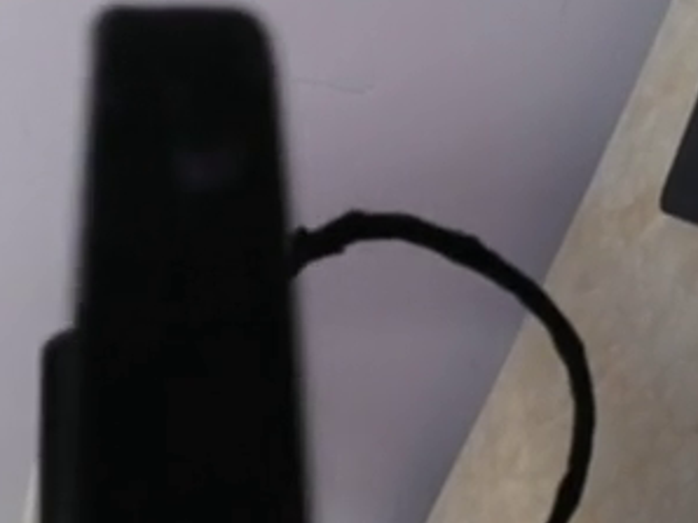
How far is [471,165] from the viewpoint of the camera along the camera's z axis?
0.75 m

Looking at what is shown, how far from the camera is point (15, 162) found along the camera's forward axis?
0.74 m

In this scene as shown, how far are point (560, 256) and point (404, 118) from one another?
0.13 meters

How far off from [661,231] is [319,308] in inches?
10.38

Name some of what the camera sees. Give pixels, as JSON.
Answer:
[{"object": "dark bar", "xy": [186, 409]}]

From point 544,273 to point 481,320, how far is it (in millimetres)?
51

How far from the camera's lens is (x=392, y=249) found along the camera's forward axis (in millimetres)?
764

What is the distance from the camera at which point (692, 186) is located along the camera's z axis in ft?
1.78

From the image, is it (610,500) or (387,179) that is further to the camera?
(387,179)

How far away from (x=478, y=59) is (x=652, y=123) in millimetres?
132

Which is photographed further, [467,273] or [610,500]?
[467,273]

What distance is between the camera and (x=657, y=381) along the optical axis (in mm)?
528

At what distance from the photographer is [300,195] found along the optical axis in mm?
755

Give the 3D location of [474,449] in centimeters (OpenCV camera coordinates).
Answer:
(7.8, 11.6, 74.0)

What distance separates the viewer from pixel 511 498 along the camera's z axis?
0.64 metres

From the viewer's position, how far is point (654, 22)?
0.72m

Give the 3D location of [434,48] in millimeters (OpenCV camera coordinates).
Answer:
(53, -131, 728)
